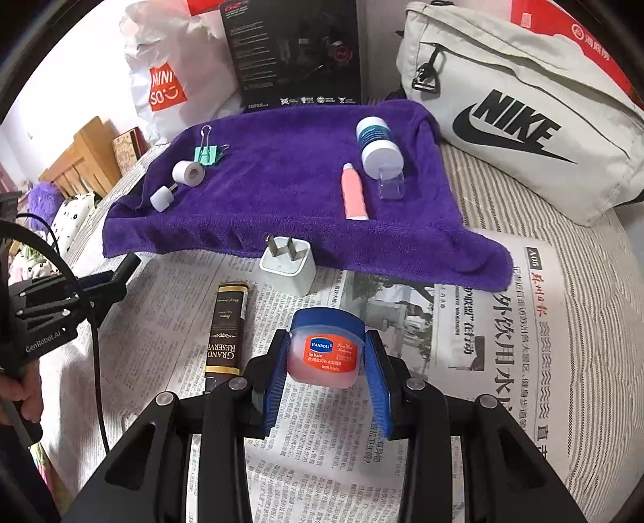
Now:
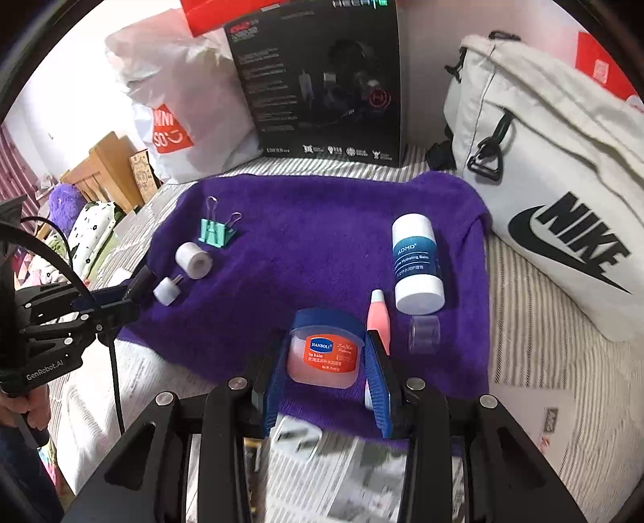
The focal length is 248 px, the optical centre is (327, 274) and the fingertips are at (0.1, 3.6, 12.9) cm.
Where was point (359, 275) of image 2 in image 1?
[333, 163]
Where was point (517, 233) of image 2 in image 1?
[460, 131]
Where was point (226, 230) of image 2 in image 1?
[217, 152]
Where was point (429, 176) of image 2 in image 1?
[386, 103]
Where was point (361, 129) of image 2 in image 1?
[329, 82]
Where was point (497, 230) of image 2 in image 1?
[445, 135]
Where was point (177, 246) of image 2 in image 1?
[173, 165]
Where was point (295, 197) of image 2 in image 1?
[276, 124]
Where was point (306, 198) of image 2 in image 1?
[285, 124]
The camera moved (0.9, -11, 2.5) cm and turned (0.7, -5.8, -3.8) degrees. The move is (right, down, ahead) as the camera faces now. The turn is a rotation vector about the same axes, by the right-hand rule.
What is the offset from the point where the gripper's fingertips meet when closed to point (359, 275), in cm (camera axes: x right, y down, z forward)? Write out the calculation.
Same point in image 1: (333, 163)
Lens distortion: too large to triangulate
Estimated depth ~ 20.8 cm
Right of the camera = (x - centre x) * depth / focal length = (359 - 327) * 20.8 / 248 = 2.7 cm
Down from the camera = (y - centre y) * depth / focal length = (275 - 274) * 20.8 / 248 = 0.1 cm
From the fingertips = (right, down, depth) - fingertips = (2.7, 0.1, 20.8) - (0.1, 3.6, 12.9) = (2.6, -3.5, 7.9) cm
Between the fingers? no
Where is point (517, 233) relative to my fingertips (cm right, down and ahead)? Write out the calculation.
Same point in image 1: (460, 131)
Lens distortion: too large to triangulate
Estimated depth ~ 17.5 cm
Right of the camera ~ 17.3 cm
Down from the camera ~ -3.7 cm
From the fingertips = (right, down, depth) - fingertips = (17.3, -3.7, 17.5) - (0.1, 3.6, 12.9) = (17.2, -7.3, 4.6) cm
Between the fingers? no
